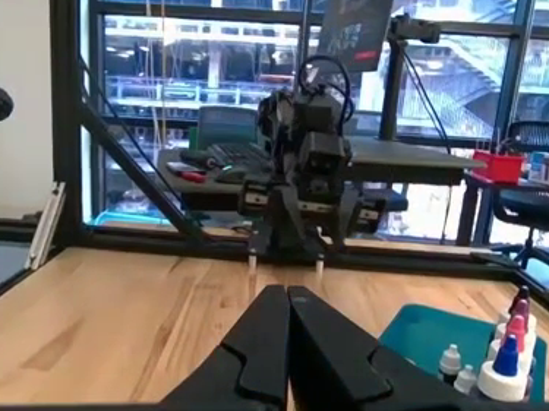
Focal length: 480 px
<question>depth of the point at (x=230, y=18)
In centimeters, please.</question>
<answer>About 331.6 cm</answer>
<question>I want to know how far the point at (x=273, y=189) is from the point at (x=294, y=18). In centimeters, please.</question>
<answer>About 302.2 cm</answer>
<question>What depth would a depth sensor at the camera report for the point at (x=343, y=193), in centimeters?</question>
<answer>About 60.7 cm</answer>
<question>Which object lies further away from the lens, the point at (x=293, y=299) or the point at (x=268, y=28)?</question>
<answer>The point at (x=268, y=28)</answer>
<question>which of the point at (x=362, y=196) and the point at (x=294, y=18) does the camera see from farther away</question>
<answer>The point at (x=294, y=18)</answer>
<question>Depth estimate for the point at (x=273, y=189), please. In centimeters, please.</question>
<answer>About 58.5 cm</answer>
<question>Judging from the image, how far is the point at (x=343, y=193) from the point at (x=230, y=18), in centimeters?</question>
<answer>About 302.2 cm</answer>
